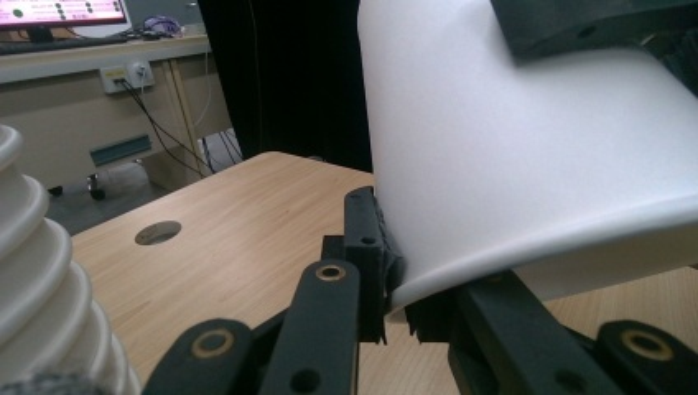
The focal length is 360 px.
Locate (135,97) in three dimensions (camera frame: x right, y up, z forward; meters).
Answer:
(-0.800, 0.374, 1.329)

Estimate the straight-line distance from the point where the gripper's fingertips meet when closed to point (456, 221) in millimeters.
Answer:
41

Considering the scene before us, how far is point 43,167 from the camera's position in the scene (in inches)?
47.18

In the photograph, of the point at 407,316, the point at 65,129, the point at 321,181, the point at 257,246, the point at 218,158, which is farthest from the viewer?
the point at 218,158

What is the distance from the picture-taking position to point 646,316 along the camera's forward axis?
263mm

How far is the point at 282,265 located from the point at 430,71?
285 millimetres

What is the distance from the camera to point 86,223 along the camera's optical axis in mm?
1613

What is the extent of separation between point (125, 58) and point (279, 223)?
1248mm

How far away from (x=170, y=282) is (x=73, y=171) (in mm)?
1261

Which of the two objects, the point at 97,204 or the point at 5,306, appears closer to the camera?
the point at 5,306

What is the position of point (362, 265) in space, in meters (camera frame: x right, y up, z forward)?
(0.003, -0.015, 0.079)

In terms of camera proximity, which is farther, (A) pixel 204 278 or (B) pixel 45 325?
(A) pixel 204 278

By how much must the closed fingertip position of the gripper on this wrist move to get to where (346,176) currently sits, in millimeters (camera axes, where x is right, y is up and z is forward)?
(-14, 37, 393)

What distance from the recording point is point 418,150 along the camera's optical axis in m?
0.085

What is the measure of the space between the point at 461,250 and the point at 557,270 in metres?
0.105

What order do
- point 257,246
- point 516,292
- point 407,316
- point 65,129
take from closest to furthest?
point 516,292
point 407,316
point 257,246
point 65,129

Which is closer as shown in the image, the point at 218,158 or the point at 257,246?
the point at 257,246

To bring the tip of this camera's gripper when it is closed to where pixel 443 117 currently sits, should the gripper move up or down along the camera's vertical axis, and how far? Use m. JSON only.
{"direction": "up", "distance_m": 0.025}

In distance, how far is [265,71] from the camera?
4.399ft

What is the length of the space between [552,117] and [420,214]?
3.3 centimetres

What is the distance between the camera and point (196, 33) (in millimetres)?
1492

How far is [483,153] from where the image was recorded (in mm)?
72

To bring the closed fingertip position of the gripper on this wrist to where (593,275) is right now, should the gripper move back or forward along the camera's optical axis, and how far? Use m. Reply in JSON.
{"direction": "forward", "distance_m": 0.029}

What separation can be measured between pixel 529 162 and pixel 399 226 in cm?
3.4

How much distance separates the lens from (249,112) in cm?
142.5

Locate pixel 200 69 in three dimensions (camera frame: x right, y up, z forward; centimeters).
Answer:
(-62.8, 53.8, 149.5)

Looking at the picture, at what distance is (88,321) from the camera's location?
0.090 meters
